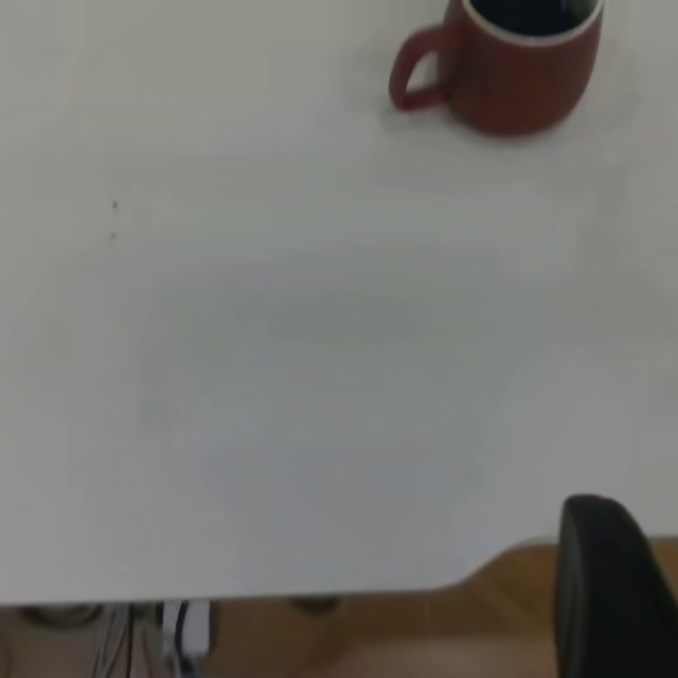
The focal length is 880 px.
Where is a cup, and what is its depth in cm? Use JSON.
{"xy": [509, 65], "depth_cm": 47.7}
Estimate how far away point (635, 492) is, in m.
0.468
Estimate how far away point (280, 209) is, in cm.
52.5
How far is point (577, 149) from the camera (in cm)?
54.0
